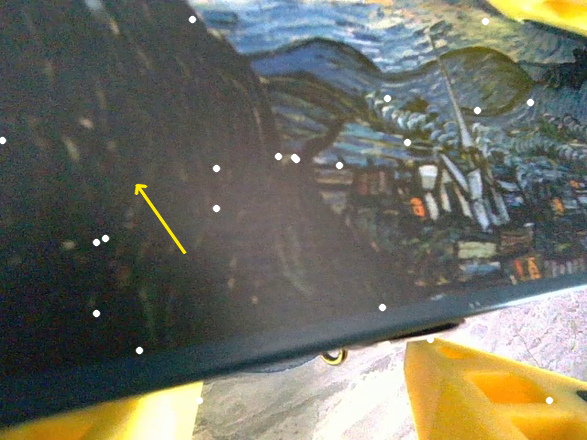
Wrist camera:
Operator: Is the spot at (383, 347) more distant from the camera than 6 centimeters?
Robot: Yes.
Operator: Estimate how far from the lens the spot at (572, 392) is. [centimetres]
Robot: 6.2 centimeters from the camera.
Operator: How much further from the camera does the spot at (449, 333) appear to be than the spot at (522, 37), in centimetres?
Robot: Something like 7.6 centimeters.
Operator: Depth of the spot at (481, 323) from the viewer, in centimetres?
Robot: I'd estimate 15.6 centimeters.
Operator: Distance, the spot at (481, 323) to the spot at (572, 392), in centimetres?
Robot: The distance is about 10.0 centimeters.
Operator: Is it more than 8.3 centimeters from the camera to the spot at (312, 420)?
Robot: Yes.
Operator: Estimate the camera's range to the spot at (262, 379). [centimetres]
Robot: 10.7 centimeters or so.
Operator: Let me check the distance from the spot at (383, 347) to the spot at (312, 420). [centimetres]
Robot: Close to 3.7 centimeters.
